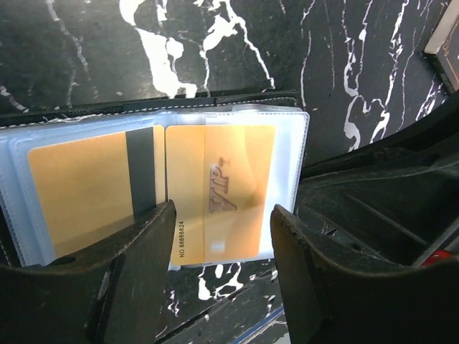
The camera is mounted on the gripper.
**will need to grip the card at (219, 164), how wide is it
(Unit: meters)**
0.054 m

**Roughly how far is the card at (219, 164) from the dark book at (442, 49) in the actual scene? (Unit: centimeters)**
22.7 cm

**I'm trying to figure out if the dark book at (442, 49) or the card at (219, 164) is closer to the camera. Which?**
The card

